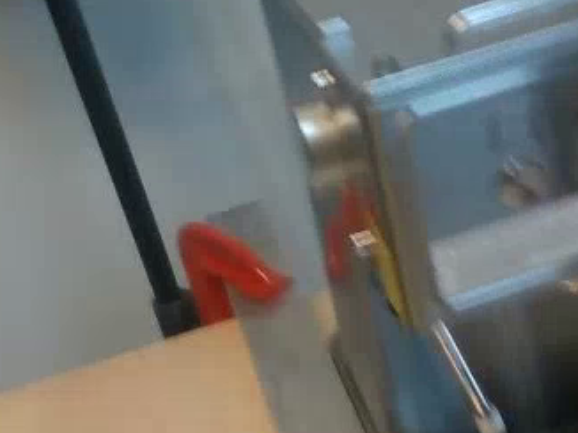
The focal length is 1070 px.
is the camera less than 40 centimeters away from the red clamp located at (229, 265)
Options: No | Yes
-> No
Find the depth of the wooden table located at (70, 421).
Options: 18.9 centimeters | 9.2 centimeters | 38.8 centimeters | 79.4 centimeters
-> 79.4 centimeters
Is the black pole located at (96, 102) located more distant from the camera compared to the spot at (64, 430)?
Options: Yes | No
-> Yes
